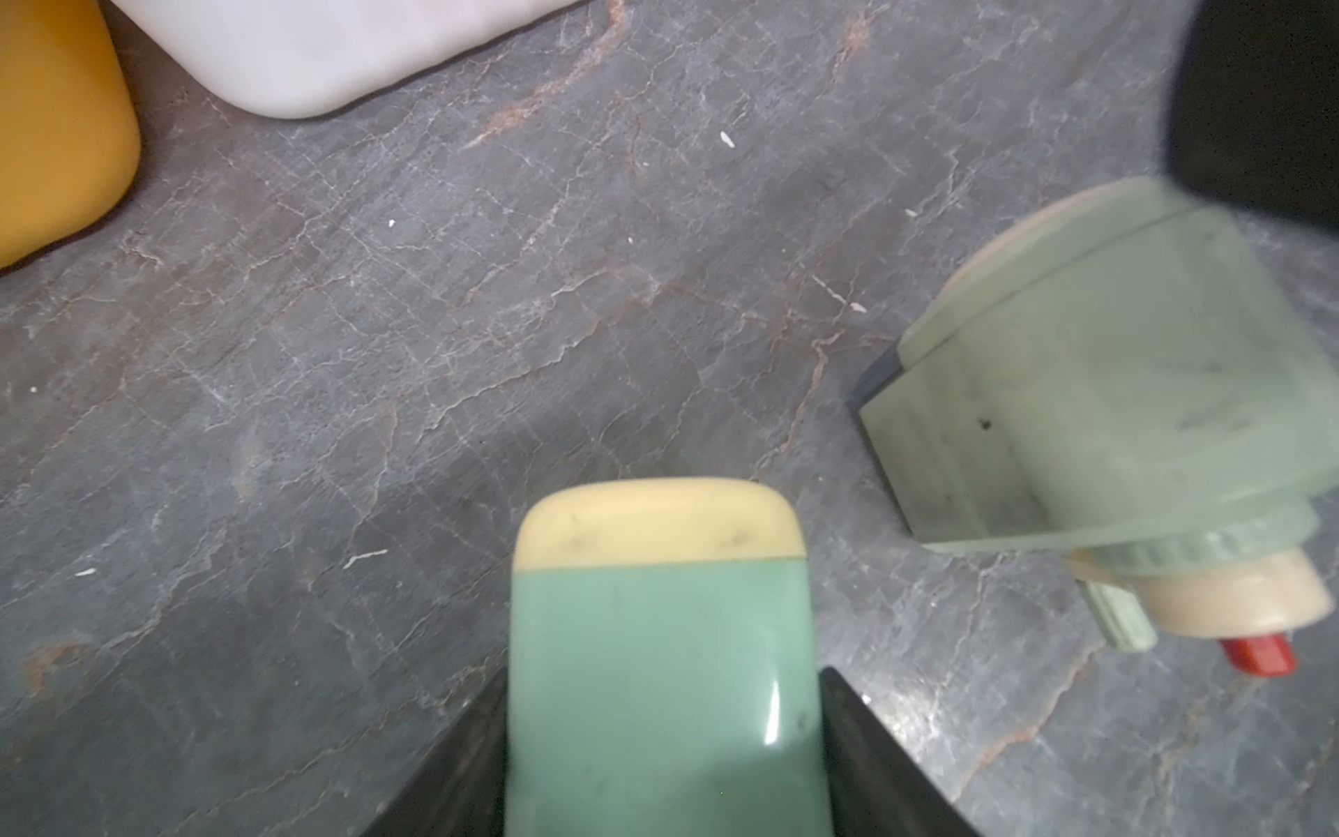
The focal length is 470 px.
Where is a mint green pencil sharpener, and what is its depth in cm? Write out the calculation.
Position in the image: (656, 653)
Edges: (509, 657), (814, 657)
Size in the image = 814 - 509 = 305 px
Actual size ≈ 5.1 cm
Depth = focal length * actual size / size in the image = 470 * 5.1 / 305 = 7.9 cm
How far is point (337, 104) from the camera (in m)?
0.195
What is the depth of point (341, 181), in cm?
19.5
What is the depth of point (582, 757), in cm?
7.2
